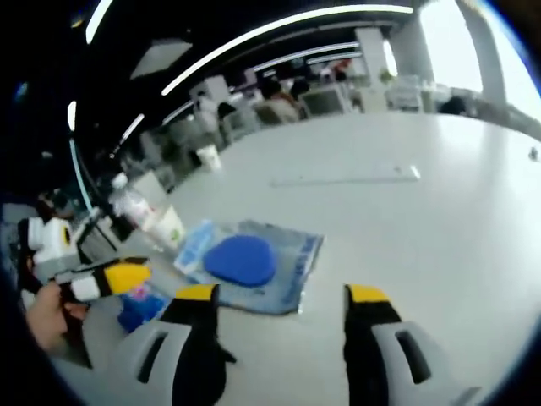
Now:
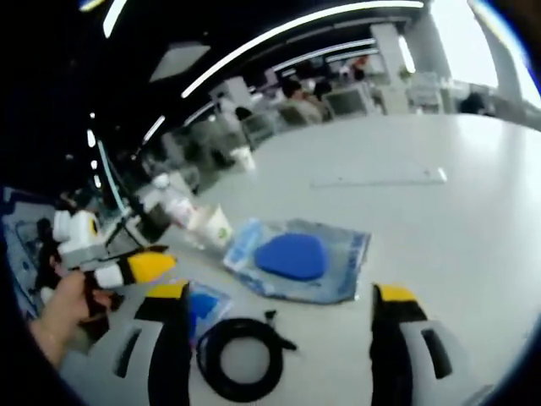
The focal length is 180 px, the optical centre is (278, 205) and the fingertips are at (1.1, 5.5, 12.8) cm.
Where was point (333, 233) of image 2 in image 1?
[284, 236]
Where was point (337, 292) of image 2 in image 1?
[281, 302]
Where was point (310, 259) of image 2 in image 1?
[257, 263]
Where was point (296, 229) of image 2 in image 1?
[248, 231]
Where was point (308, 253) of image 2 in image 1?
[256, 257]
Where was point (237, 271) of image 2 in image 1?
[186, 274]
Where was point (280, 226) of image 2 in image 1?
[231, 227]
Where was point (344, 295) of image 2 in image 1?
[288, 307]
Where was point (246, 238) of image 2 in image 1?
[198, 240]
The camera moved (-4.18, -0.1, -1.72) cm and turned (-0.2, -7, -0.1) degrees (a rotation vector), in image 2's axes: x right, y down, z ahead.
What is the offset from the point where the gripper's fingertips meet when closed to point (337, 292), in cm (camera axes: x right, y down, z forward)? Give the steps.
Match in image 1: (281, 302)
Lens distortion: too large to triangulate
Depth by eye ≈ 17.4 cm
Right of the camera ≈ 6.5 cm
Down from the camera ≈ 9.5 cm
From the fingertips = (right, down, depth) − fingertips = (6.5, 9.5, 17.4) − (1.1, 5.5, 12.8) = (5.4, 4.0, 4.6) cm
Would the fingertips close on that exact spot? no
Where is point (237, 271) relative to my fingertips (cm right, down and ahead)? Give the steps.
Match in image 1: (186, 274)
Lens distortion: too large to triangulate
Depth by eye ≈ 25.8 cm
Right of the camera ≈ -6.3 cm
Down from the camera ≈ 10.0 cm
From the fingertips = (right, down, depth) − fingertips = (-6.3, 10.0, 25.8) − (1.1, 5.5, 12.8) = (-7.4, 4.5, 13.0) cm
Would the fingertips close on that exact spot? no
